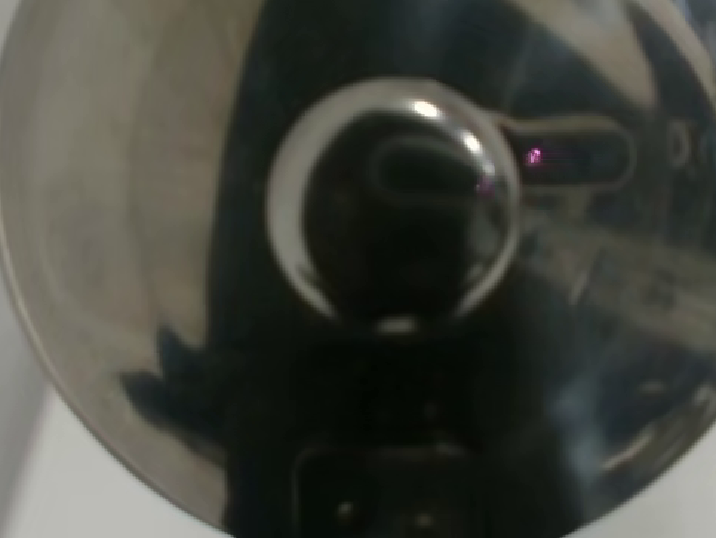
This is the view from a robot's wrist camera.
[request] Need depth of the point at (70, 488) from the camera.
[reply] About 34.3 centimetres.
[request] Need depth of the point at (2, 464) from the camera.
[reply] About 36.3 centimetres.
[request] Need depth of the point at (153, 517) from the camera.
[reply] About 32.3 centimetres.
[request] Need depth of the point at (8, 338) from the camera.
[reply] About 34.7 centimetres.
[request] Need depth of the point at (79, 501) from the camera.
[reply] About 34.0 centimetres.
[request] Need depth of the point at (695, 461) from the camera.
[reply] About 24.2 centimetres.
